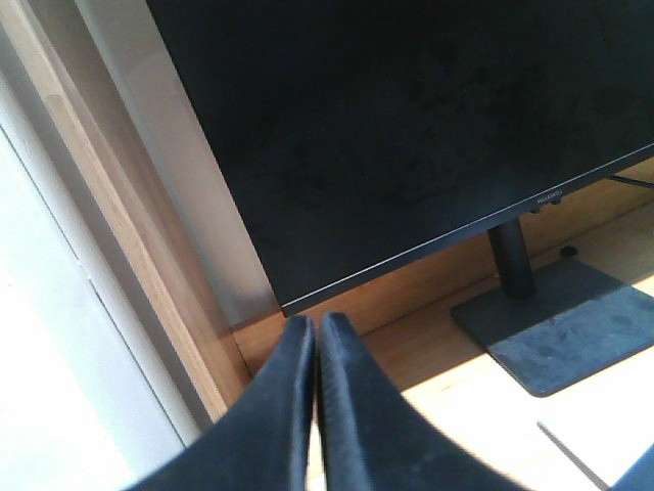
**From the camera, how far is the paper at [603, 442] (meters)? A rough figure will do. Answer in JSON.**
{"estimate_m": 0.40}

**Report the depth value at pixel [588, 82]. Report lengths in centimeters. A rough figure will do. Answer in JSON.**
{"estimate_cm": 45}

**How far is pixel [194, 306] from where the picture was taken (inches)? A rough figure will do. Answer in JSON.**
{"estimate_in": 17}

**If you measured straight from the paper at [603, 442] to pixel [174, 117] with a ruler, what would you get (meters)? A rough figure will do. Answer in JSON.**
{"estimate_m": 0.51}

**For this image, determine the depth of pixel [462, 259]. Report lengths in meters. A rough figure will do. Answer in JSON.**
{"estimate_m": 0.66}

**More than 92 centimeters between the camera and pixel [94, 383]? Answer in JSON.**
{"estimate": false}

